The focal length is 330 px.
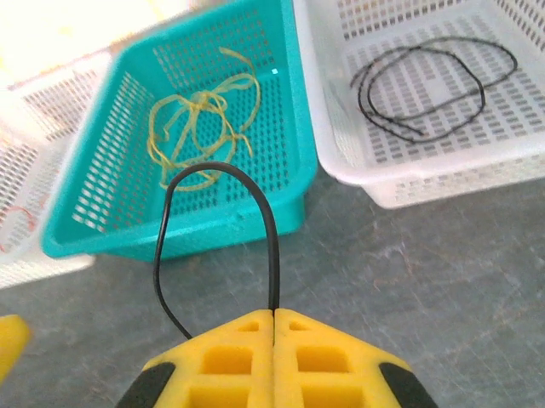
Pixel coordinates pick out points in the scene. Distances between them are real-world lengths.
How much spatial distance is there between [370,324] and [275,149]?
0.759ft

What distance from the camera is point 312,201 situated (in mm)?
355

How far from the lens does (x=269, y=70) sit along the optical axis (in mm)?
499

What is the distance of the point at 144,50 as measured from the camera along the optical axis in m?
0.48

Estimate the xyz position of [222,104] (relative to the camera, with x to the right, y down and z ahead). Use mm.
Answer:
(-79, -145, 494)

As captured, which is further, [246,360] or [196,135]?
[196,135]

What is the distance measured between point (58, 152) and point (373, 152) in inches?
21.37

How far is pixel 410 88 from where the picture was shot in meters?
0.39

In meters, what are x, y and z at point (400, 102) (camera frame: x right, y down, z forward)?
(0.144, -0.114, 0.381)

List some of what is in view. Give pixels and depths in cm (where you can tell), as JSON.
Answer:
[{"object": "yellow cables", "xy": [200, 119]}, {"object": "table", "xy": [426, 280], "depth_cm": 27.5}, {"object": "teal basket", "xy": [170, 242]}]

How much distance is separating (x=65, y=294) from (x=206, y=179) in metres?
0.22

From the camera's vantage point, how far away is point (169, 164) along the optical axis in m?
0.44

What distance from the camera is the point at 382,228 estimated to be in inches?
12.29

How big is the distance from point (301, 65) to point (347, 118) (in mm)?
82

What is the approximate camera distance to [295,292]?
306 millimetres

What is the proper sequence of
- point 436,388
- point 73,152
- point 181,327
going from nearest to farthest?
point 436,388, point 181,327, point 73,152

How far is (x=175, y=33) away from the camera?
0.47m

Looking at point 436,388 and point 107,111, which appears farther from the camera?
point 107,111
